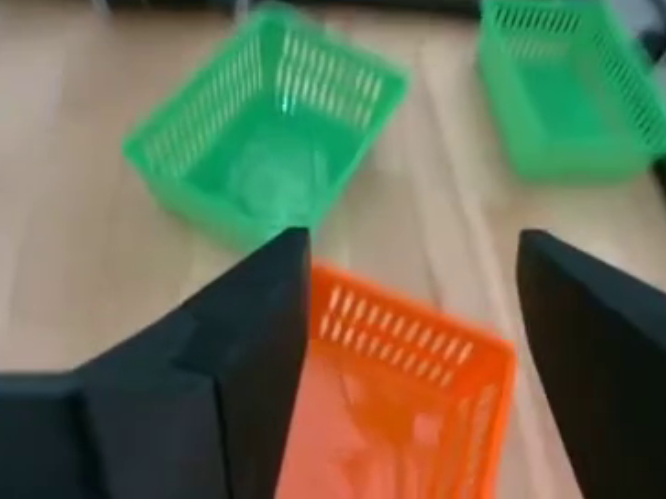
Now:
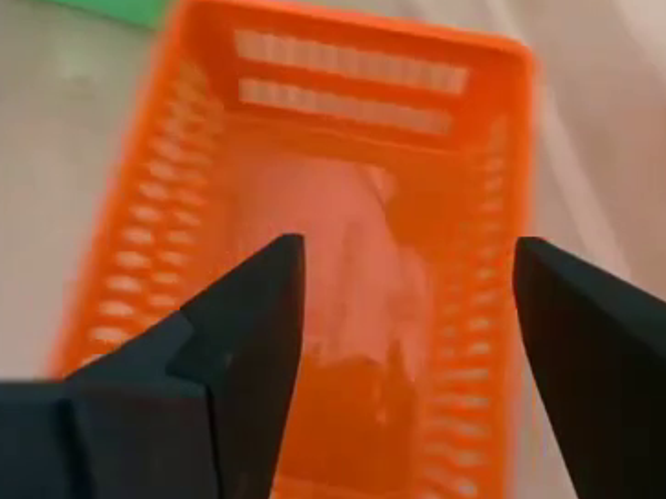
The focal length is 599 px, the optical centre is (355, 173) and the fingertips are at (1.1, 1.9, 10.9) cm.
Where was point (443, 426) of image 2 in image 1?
out of view
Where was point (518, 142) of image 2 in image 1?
[499, 405]
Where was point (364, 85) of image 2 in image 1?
[398, 340]
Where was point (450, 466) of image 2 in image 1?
out of view
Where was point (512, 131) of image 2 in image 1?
[496, 397]
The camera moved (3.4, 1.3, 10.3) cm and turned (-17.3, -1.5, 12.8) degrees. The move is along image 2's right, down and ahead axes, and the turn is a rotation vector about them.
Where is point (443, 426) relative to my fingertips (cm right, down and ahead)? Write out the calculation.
Match in image 1: out of view, so can't triangulate
Depth ≈ 17.3 cm
Right of the camera = (x − centre x) × depth / focal length = (443 − 355) × 17.3 / 599 = 2.5 cm
Down from the camera = (y − centre y) × depth / focal length = (426 − 173) × 17.3 / 599 = 7.3 cm
Offset = (right, down, depth) − fingertips = (2.5, 7.3, 17.3) − (1.1, 1.9, 10.9) = (1.4, 5.4, 6.4) cm
Would closing now pinch that exact spot? no
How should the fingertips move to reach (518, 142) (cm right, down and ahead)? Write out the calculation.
Match in image 1: (499, 405)
Lens distortion: small, but the shift is too small to rely on once the turn is undone
Depth ≈ 16.7 cm
Right of the camera = (x − centre x) × depth / focal length = (518 − 355) × 16.7 / 599 = 4.5 cm
Down from the camera = (y − centre y) × depth / focal length = (142 − 173) × 16.7 / 599 = -0.9 cm
Offset = (right, down, depth) − fingertips = (4.5, -0.9, 16.7) − (1.1, 1.9, 10.9) = (3.4, -2.8, 5.8) cm
Would closing now pinch that exact spot? no
